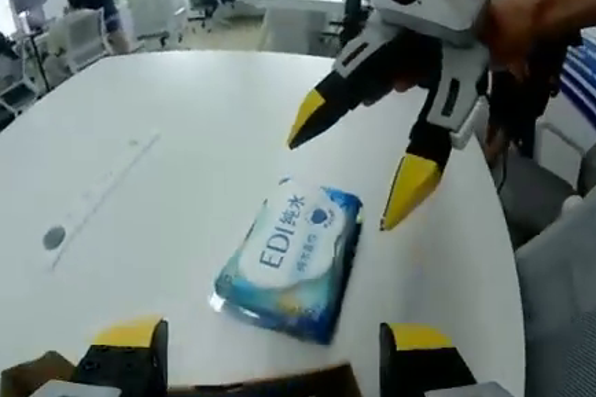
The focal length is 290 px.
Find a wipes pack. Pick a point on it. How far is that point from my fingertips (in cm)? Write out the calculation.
Where the fingertips would meet: pixel (261, 314), depth: about 12.4 cm
Wipes pack: pixel (286, 278), depth: about 21.3 cm
Ahead = object depth - fingertip depth = 21.3 - 12.4 = 8.9 cm
Right of the fingertips: about 1.7 cm
Down from the fingertips: about 0.7 cm
Distance = sqrt(ahead^2 + right^2 + down^2) = sqrt(8.9^2 + 1.7^2 + 0.7^2) = 9.1 cm
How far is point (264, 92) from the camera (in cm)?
55.7
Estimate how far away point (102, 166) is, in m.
0.414
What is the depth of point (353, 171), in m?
0.388
